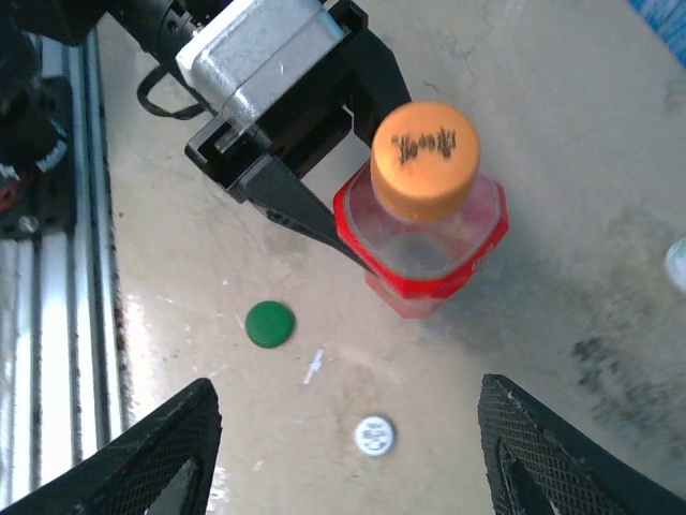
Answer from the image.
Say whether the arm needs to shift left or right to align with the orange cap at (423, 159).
My answer: right.
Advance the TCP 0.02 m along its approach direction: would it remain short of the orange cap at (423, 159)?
yes
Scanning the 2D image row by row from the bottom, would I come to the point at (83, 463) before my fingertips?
Yes.
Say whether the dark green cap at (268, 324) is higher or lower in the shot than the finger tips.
The dark green cap at (268, 324) is higher in the shot.
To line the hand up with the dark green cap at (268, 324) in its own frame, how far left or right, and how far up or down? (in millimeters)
Move the gripper 69 mm to the left and 149 mm down.
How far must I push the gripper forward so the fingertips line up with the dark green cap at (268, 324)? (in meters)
Approximately 0.22 m.
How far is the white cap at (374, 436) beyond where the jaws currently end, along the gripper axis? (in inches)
Around 6 in forward.
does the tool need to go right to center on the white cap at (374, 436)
yes
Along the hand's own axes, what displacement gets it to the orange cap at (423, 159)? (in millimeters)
In the end effector's own frame, reaching the orange cap at (423, 159) takes a move of 19 mm to the right, 44 mm up and 40 mm forward.
